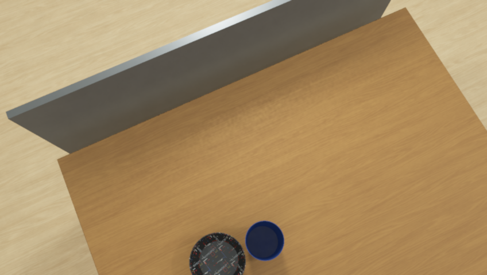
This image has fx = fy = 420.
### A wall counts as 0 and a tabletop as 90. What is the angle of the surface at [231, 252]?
Approximately 90 deg

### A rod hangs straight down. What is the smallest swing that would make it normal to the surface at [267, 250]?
Approximately 0 deg

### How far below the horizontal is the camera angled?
Approximately 75 deg

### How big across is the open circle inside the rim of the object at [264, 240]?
Approximately 9.0 cm

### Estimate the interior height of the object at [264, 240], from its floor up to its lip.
Approximately 11.8 cm

